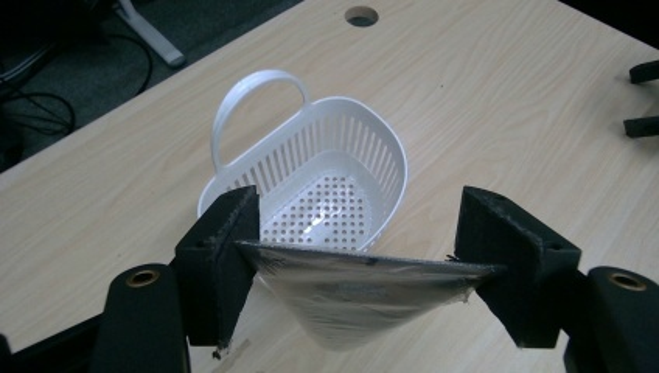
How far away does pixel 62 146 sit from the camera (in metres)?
0.378

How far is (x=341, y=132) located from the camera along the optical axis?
318 mm

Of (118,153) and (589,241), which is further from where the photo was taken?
(118,153)

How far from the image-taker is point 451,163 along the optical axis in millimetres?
376

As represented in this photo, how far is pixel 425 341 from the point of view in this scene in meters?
0.291

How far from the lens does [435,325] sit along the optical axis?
0.297 meters

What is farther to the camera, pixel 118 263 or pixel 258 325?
pixel 118 263

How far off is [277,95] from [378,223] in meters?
0.210

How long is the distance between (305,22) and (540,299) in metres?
0.498

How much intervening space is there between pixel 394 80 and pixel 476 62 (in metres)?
0.120

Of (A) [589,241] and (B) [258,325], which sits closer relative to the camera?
(B) [258,325]

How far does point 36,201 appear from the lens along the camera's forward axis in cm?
34.5

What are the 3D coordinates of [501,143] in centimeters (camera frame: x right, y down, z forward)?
(19.9, -5.0, 39.1)

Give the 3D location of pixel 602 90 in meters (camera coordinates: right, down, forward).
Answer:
(0.354, -0.124, 0.434)

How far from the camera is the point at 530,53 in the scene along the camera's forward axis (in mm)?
464

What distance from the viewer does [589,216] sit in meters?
0.349

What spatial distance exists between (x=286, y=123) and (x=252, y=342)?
0.187m
